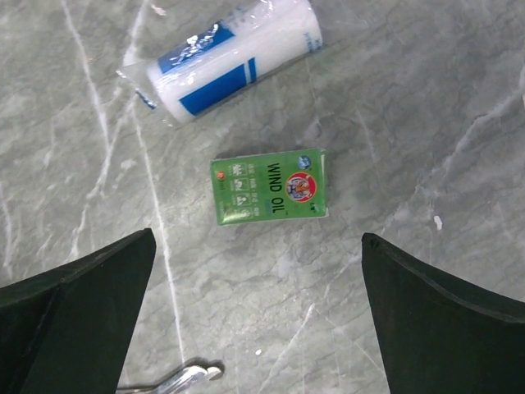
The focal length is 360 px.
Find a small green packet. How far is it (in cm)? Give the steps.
Location: (268, 186)
Opposite edges: (214, 191), (325, 182)
Size in the image = √((325 - 214)² + (191 - 182)²) = 111 px
Physical size ≈ 5.6 cm
Depth = focal length · physical size / size in the image = 360 · 5.6 / 111 = 18.2 cm
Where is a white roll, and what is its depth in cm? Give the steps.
Location: (268, 33)
Opposite edges: (216, 23), (250, 83)
Size in the image = √((250 - 216)² + (83 - 23)²) = 69 px
Physical size ≈ 3.0 cm
Depth = focal length · physical size / size in the image = 360 · 3.0 / 69 = 15.7 cm
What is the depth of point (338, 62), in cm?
18.2
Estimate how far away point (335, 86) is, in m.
0.18
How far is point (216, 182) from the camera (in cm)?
18.0
